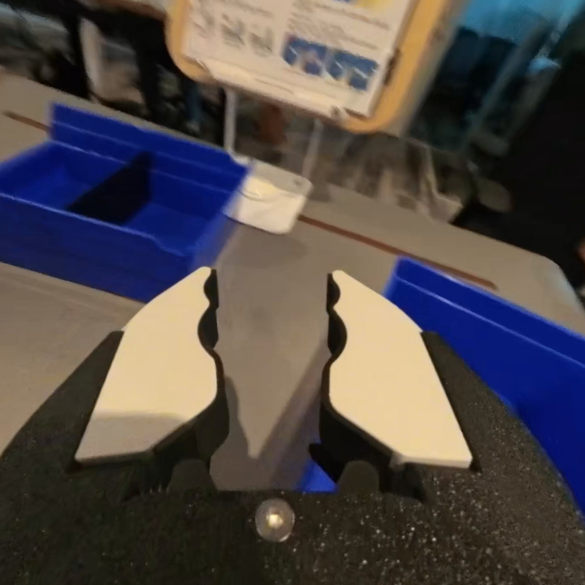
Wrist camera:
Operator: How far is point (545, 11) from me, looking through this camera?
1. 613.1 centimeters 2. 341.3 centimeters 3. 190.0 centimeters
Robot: 2
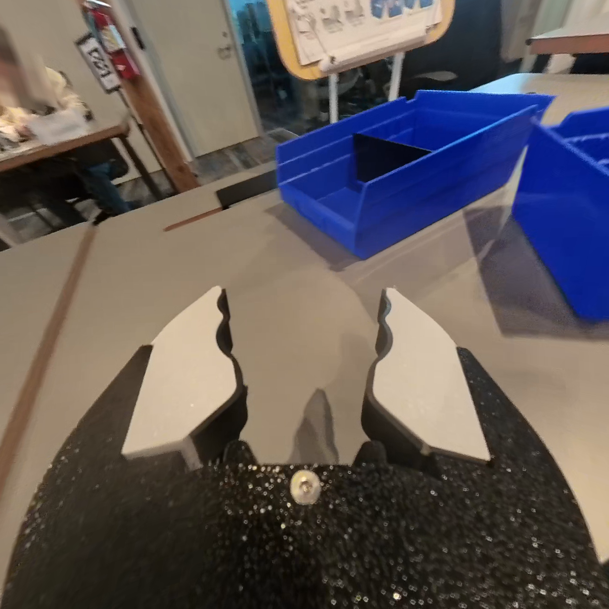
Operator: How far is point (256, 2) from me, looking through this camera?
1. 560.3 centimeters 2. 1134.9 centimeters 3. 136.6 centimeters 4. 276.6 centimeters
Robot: 4
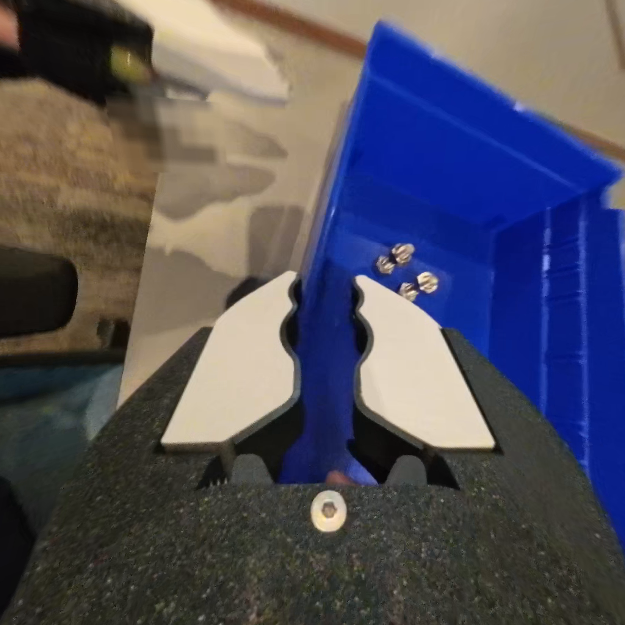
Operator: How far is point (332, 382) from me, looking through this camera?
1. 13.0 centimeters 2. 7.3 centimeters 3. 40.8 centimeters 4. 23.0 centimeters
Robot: 4
